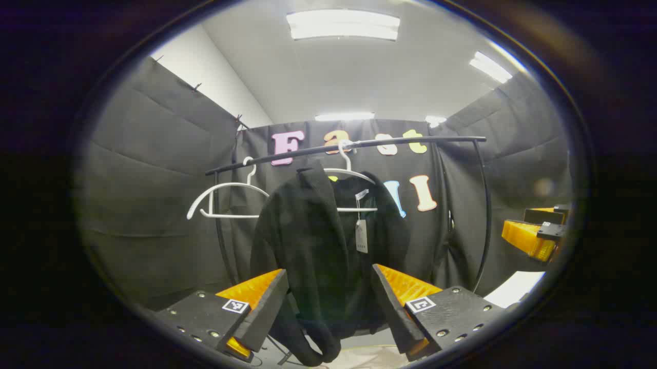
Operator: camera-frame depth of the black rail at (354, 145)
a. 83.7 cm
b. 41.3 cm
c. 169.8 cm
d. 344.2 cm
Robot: b. 41.3 cm
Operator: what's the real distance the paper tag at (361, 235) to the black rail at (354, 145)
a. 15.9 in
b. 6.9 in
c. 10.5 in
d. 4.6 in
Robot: c. 10.5 in
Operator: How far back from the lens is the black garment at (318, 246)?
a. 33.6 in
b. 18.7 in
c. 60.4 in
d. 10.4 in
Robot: d. 10.4 in
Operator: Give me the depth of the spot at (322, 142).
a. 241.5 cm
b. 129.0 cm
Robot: b. 129.0 cm
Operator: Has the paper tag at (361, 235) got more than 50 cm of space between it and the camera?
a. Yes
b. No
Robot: b. No
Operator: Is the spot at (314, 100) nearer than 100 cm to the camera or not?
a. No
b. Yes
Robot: a. No
